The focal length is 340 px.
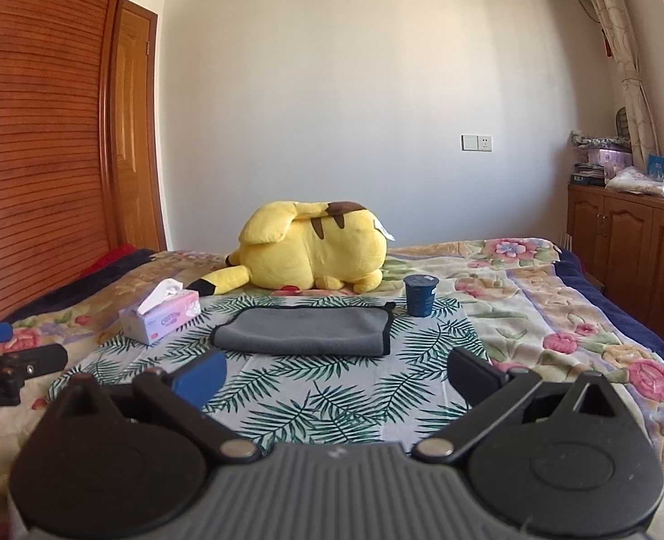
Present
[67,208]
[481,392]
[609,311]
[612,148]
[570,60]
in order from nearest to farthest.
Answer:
[481,392]
[609,311]
[67,208]
[612,148]
[570,60]

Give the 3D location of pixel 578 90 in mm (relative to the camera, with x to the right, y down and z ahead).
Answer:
(1388, -1021, 1308)

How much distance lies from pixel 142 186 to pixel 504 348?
6.439 ft

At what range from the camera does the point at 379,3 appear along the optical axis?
138.1 centimetres

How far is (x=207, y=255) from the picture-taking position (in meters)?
1.124

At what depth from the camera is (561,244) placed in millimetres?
1567

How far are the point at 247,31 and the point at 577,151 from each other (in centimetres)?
198.7

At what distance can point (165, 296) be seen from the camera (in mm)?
572

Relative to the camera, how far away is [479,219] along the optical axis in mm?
1652

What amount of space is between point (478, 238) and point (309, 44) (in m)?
1.401

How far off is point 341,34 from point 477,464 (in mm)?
1926

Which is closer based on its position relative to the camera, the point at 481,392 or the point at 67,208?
the point at 481,392

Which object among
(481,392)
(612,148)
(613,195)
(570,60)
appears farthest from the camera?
(570,60)

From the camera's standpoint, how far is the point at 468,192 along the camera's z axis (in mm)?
1623

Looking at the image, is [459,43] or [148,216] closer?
[459,43]

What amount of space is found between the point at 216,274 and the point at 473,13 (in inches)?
72.20

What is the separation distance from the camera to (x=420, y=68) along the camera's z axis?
4.828 ft

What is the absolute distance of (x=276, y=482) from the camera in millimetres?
47

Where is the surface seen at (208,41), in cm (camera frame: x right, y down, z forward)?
(-74.9, -137.4, 157.5)

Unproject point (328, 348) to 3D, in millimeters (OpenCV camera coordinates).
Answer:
(-5, 113, 479)

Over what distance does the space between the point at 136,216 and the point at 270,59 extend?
1163mm

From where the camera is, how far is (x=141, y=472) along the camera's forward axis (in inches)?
1.74

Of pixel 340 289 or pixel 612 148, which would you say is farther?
pixel 612 148
